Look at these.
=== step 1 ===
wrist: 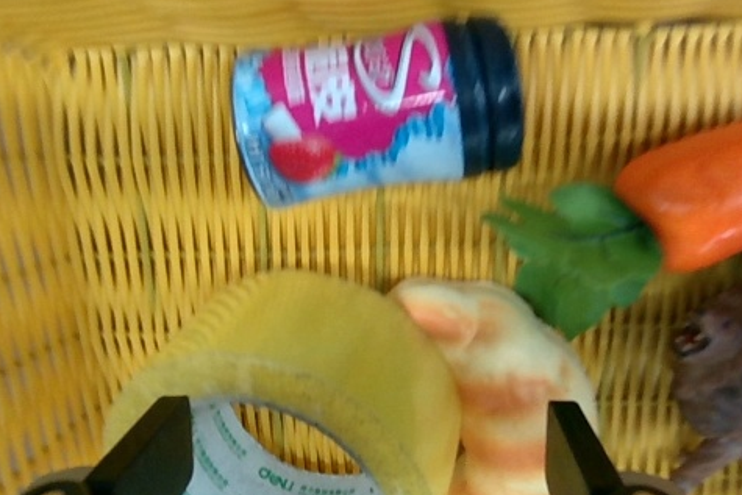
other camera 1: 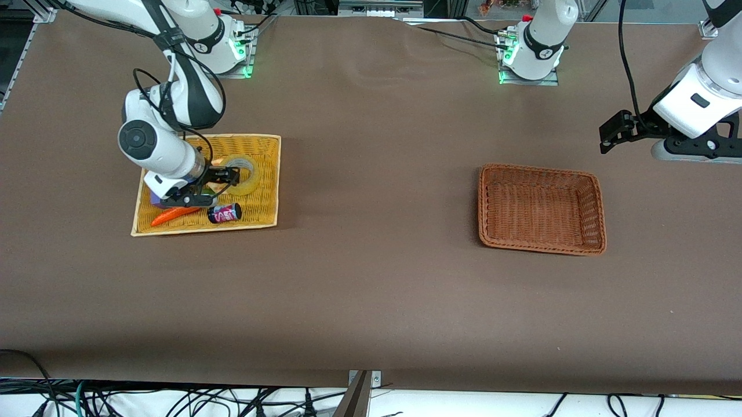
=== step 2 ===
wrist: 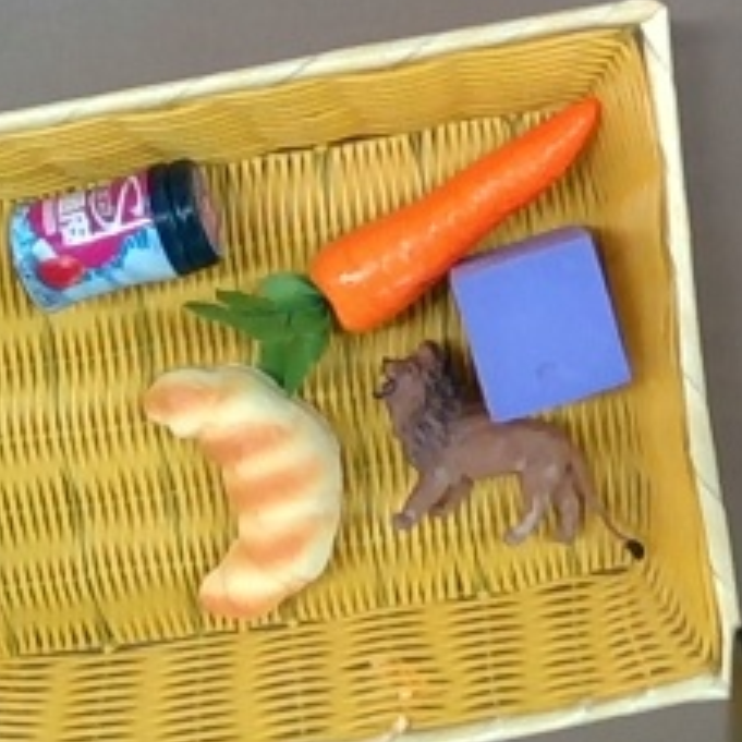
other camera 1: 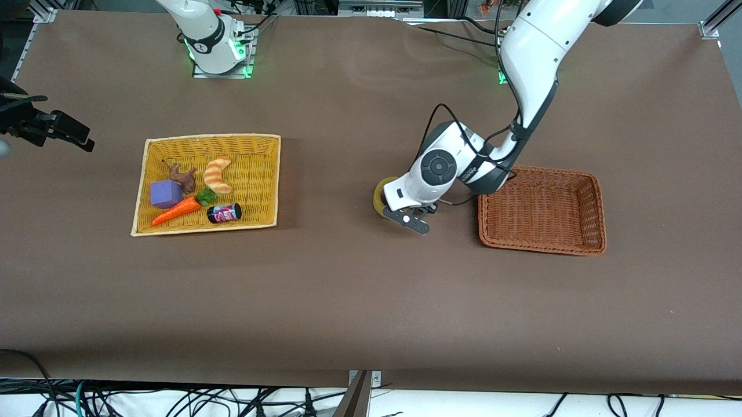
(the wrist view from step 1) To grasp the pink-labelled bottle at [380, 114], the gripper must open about 4 cm.
